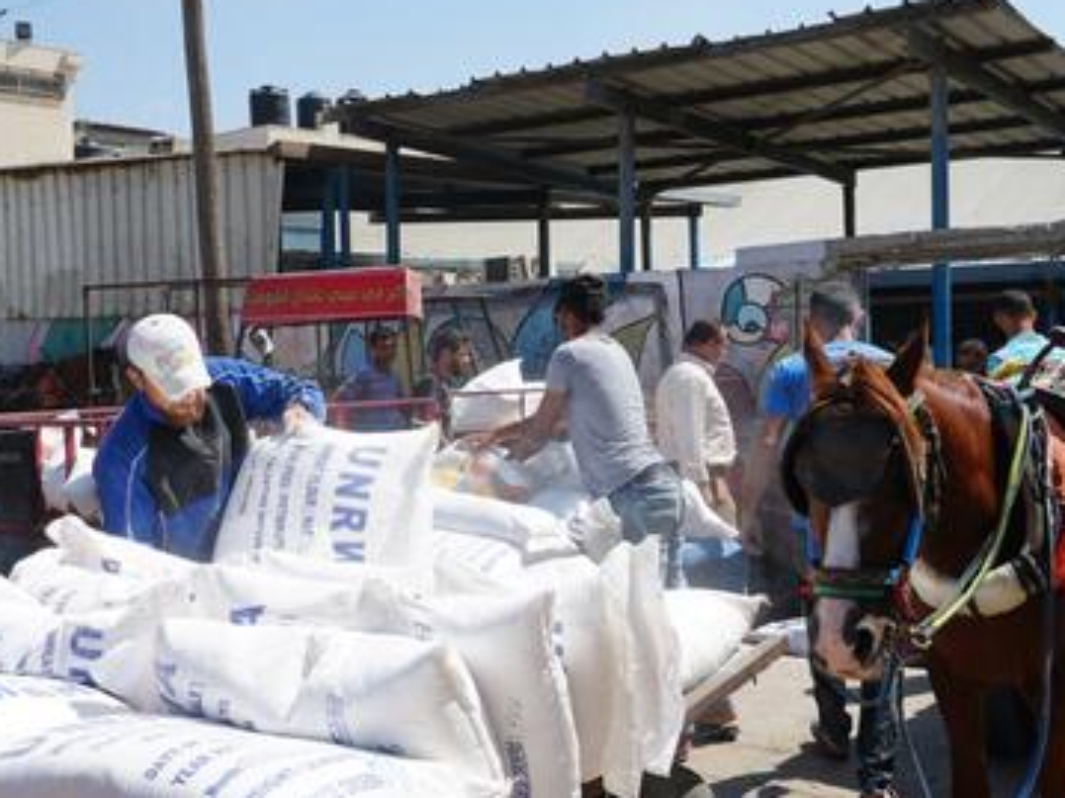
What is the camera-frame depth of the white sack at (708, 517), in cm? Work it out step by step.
Edges: (689, 479), (689, 540)
Physical size across the line of sight ≈ 30.1 cm
Apparent size = 540 - 479 = 61 px
Focal length ≈ 1360 px
Distance = focal length · physical size / apparent size = 1360 · 30.1 / 61 = 671.1 cm
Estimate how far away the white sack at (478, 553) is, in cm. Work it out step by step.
Edges: (434, 547), (523, 562)
Physical size across the line of sight ≈ 26.6 cm
Apparent size = √((523 - 434)² + (562 - 547)²) = 90 px
Distance = focal length · physical size / apparent size = 1360 · 26.6 / 90 = 402.0 cm
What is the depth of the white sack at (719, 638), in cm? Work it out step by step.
Edges: (690, 588), (690, 689)
Physical size across the line of sight ≈ 24.2 cm
Apparent size = 689 - 588 = 101 px
Distance = focal length · physical size / apparent size = 1360 · 24.2 / 101 = 325.9 cm
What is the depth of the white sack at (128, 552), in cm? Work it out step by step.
Edges: (51, 521), (185, 573)
Physical size across the line of sight ≈ 35.3 cm
Apparent size = √((185 - 51)² + (573 - 521)²) = 144 px
Distance = focal length · physical size / apparent size = 1360 · 35.3 / 144 = 333.4 cm
